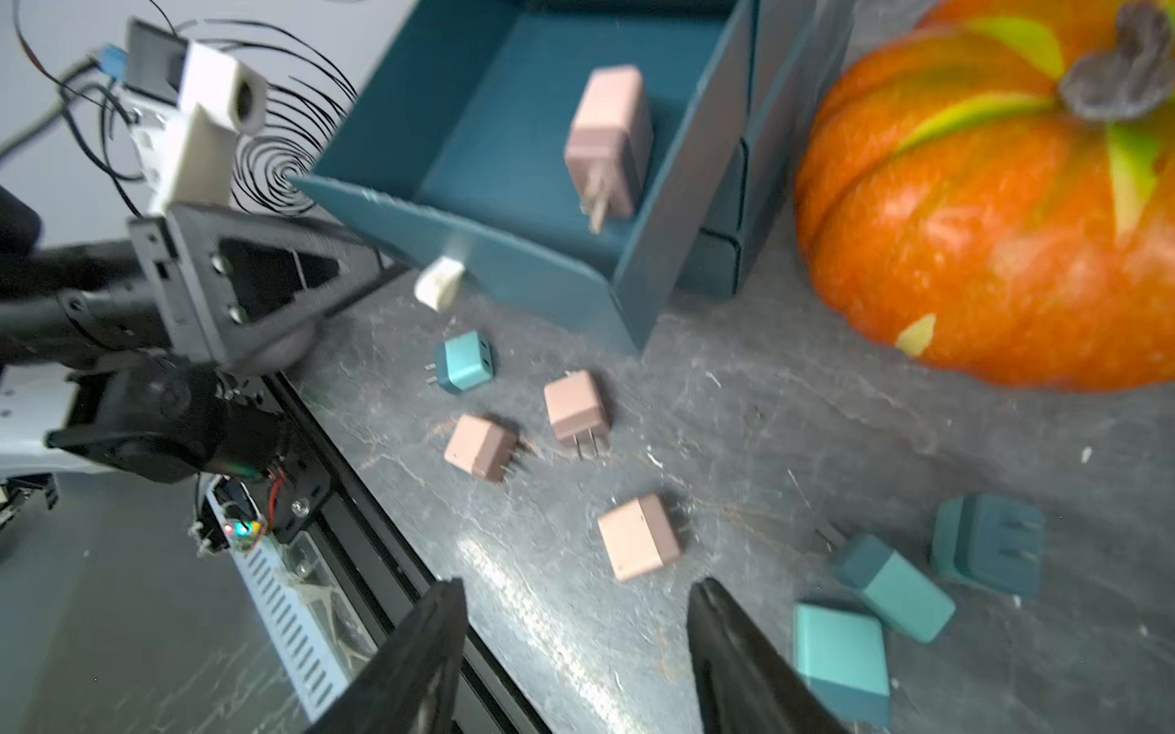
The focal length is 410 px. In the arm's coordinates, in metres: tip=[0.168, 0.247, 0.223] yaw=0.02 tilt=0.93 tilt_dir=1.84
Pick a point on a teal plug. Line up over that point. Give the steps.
Teal plug: at (903, 597)
Where the gripper would land: (675, 578)
Offset right in the image ~ 0.116 m
Offset up in the image ~ -0.005 m
Image right, in the arm's axes = (cos(yaw), sin(yaw)) = (cos(0.02), sin(0.02)) = (1.000, 0.020)
Image up, in the arm's axes = (-sin(yaw), cos(yaw)) = (-0.020, 1.000)
Move = offset right * image right + offset up * image up = 0.116 * (1.000, 0.020) + (-0.005) * (-0.020, 1.000) = (0.116, -0.003) m
New position = tip + move = (0.168, 0.247) + (0.116, -0.003) = (0.284, 0.244) m
Distance to move = sqrt(0.116**2 + (-0.003)**2) = 0.116 m
Lined up to begin with (within 0.02 m)? 0.116 >= 0.02, so no
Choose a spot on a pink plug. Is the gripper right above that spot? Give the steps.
Pink plug: at (609, 141)
Where the gripper would land: (675, 578)
Offset right in the image ~ 0.007 m, after correcting for the viewing angle (in raw pixels, the point is left of the landing spot)
Offset up in the image ~ 0.156 m
Image right, in the arm's axes = (cos(yaw), sin(yaw)) = (cos(0.02), sin(0.02)) = (1.000, 0.020)
Image up, in the arm's axes = (-sin(yaw), cos(yaw)) = (-0.020, 1.000)
Move = offset right * image right + offset up * image up = 0.007 * (1.000, 0.020) + 0.156 * (-0.020, 1.000) = (0.004, 0.156) m
New position = tip + move = (0.168, 0.247) + (0.004, 0.156) = (0.172, 0.403) m
Distance to move = sqrt(0.004**2 + 0.156**2) = 0.156 m
Lined up (within 0.02 m)? 0.156 >= 0.02, so no
